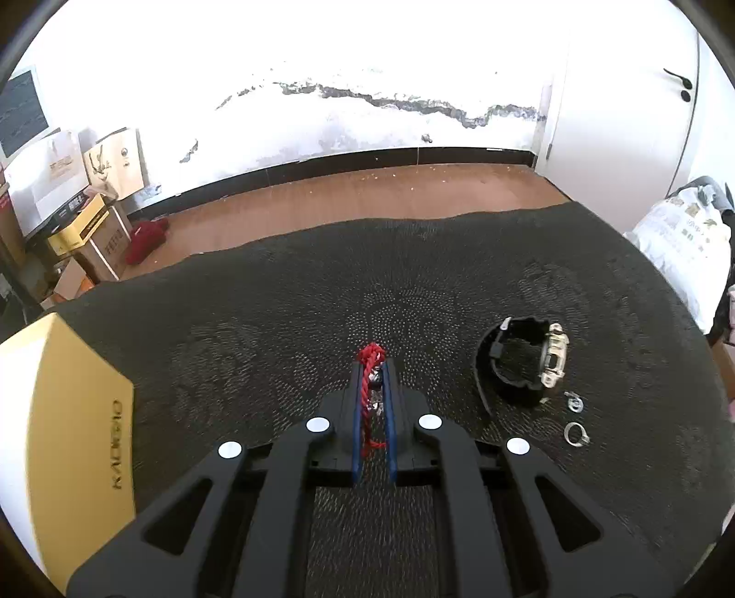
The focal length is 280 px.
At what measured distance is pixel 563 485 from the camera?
0.047 meters

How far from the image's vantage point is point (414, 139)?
1.298 meters

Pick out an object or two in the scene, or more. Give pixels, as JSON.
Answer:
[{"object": "yellow box", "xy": [60, 414]}, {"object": "red cord bracelet", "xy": [370, 391]}]

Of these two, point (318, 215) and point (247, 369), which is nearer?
point (247, 369)

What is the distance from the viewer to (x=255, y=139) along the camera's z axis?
1121 mm

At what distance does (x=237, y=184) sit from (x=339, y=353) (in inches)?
54.61

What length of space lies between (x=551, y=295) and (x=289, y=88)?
1314 millimetres

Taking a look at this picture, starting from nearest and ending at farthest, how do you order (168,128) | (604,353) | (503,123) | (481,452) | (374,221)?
(481,452)
(604,353)
(374,221)
(168,128)
(503,123)

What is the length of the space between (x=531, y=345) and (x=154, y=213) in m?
1.747

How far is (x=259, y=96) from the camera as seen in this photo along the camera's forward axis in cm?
96.7

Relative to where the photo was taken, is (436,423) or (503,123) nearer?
(436,423)

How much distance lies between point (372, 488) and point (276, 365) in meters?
0.113

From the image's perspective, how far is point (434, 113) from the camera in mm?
1204

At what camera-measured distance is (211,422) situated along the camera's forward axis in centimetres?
17.0

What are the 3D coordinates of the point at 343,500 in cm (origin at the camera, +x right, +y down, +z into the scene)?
(-1.5, 12.3, 14.0)

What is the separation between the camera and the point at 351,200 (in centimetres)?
118.3

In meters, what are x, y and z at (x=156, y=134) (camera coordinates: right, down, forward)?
(-1.039, -0.802, 0.907)

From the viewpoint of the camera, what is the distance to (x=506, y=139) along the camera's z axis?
1347mm
